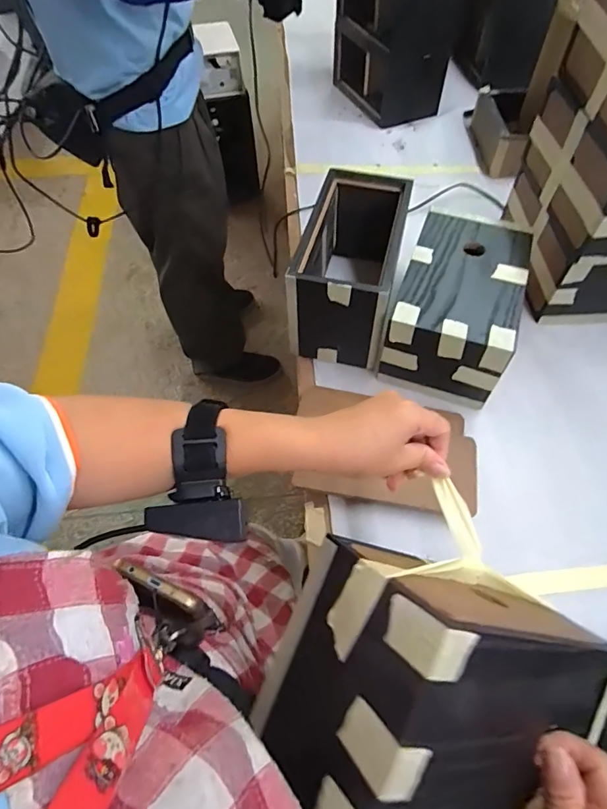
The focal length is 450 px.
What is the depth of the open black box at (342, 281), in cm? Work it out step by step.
Endpoints: (361, 172), (323, 361)
True size ≈ 24.8 cm
Size in the image = √((361 - 323)² + (361 - 172)²) = 193 px
Distance from the camera = focal length · true size / size in the image = 450 · 24.8 / 193 = 57.8 cm
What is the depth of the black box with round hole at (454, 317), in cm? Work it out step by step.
Endpoints: (482, 220), (437, 390)
True size ≈ 21.7 cm
Size in the image = √((482 - 437)² + (390 - 220)²) = 176 px
Distance from the camera = focal length · true size / size in the image = 450 · 21.7 / 176 = 55.5 cm
